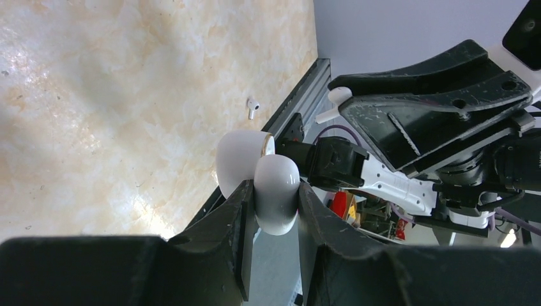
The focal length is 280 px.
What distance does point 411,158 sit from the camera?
20.9 centimetres

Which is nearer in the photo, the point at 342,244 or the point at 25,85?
the point at 342,244

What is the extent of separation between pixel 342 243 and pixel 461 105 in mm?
167

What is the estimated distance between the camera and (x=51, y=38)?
0.187m

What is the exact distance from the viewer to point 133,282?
3.2cm

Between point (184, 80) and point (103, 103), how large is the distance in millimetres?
91

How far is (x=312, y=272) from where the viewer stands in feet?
0.257

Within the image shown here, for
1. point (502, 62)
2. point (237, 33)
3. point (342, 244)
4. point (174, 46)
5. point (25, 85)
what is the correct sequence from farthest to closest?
point (237, 33), point (174, 46), point (502, 62), point (25, 85), point (342, 244)

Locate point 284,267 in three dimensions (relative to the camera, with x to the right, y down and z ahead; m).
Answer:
(0.034, 0.274, 0.661)

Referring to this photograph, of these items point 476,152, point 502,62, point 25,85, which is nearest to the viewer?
point 25,85

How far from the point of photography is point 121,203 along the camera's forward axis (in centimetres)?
25.5

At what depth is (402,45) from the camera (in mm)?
582

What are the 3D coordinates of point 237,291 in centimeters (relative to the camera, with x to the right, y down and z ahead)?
(-1.0, 4.3, 8.5)

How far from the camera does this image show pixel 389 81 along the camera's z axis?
0.193 metres

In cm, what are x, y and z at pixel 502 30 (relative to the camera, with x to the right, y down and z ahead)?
(41.9, -22.1, 48.6)

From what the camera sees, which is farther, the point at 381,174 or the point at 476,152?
the point at 381,174

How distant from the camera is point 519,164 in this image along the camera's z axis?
0.237 meters

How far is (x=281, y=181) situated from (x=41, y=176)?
0.593 ft

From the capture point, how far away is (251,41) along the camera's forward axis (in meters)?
0.391

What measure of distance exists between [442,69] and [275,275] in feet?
1.790

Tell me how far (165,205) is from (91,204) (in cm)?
8.2

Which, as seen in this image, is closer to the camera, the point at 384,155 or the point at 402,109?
the point at 402,109

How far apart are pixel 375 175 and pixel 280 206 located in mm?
360
